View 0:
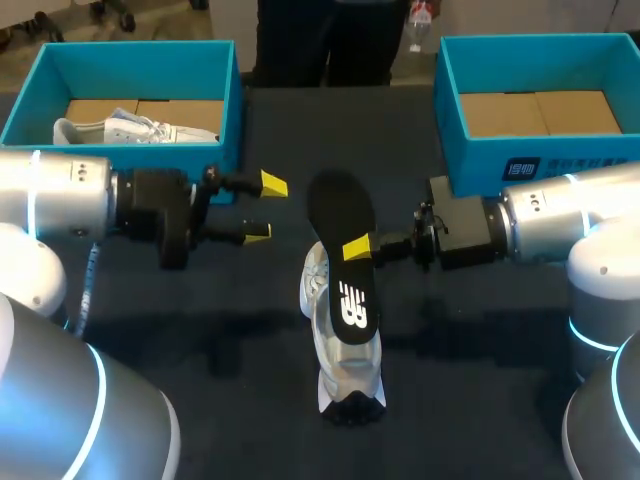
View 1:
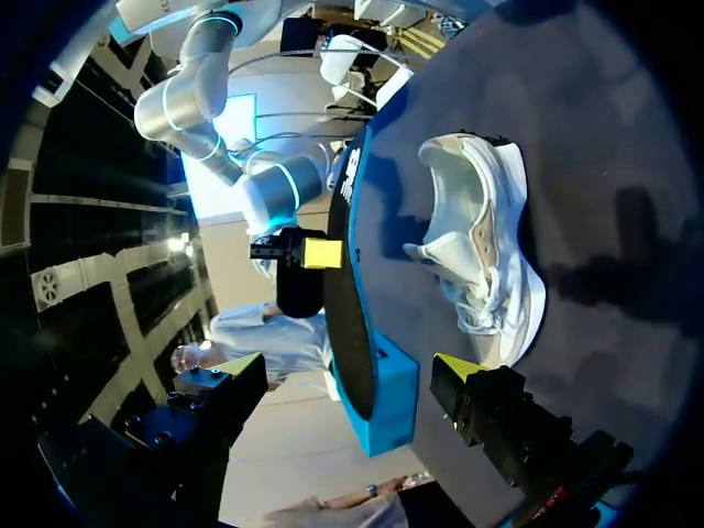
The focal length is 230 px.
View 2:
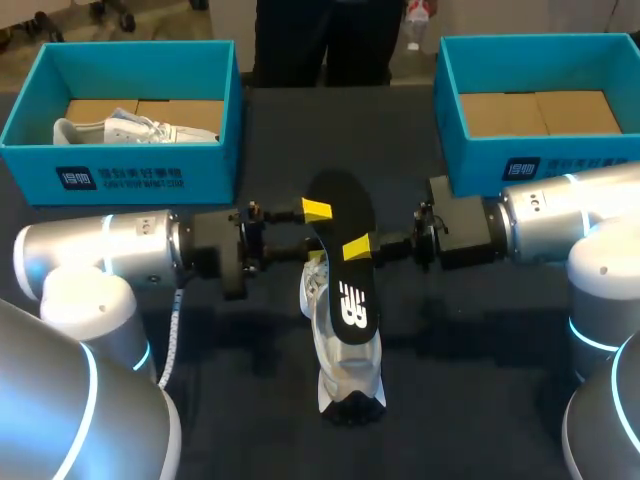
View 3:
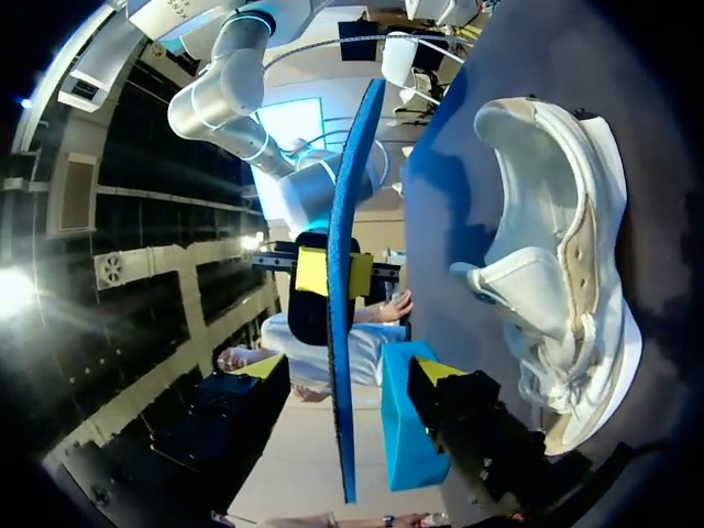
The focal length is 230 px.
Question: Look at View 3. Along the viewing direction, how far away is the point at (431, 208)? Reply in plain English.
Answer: The point at (431, 208) sits 59.3 centimeters from the camera.

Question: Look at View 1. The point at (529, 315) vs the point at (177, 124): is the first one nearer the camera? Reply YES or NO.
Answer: YES

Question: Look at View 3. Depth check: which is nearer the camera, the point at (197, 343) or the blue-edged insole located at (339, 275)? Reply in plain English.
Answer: Of the point at (197, 343) and the blue-edged insole located at (339, 275), nearest the camera position is the blue-edged insole located at (339, 275).

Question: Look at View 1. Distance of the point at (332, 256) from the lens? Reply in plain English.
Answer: The distance between the lens and the point at (332, 256) is 18.6 centimeters.

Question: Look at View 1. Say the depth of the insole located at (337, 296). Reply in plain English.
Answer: The z-distance from the camera to the insole located at (337, 296) is 19.7 centimeters.

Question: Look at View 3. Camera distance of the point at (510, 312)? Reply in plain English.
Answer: From the lens, the point at (510, 312) is about 9.7 centimeters away.

